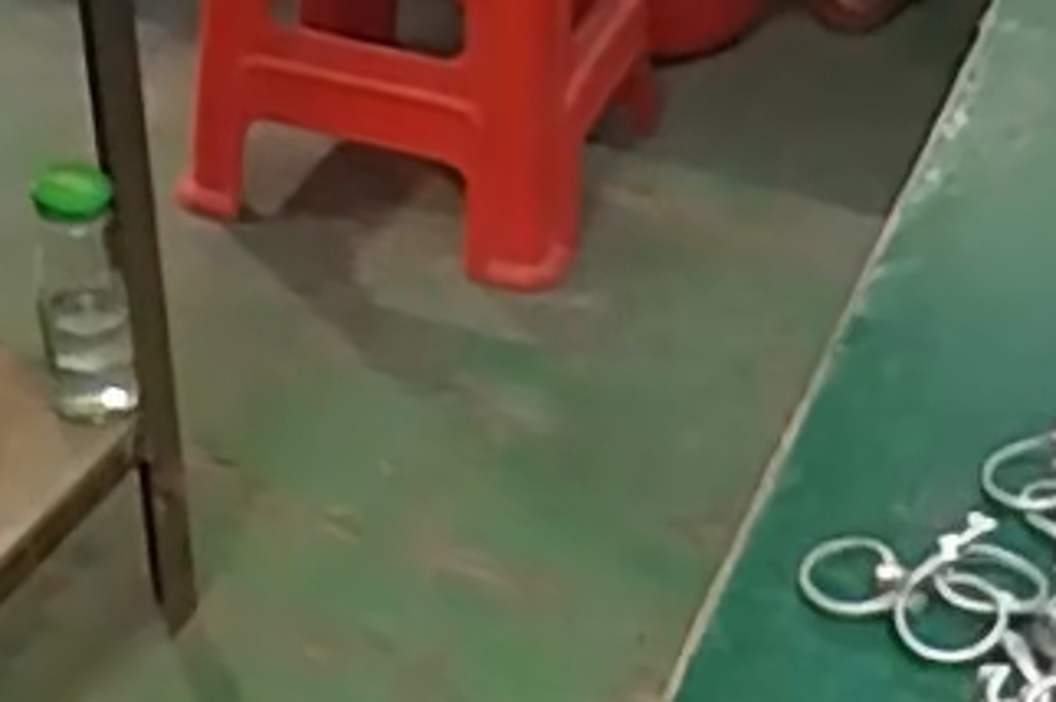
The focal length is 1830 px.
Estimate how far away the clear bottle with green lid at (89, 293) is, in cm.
114.3
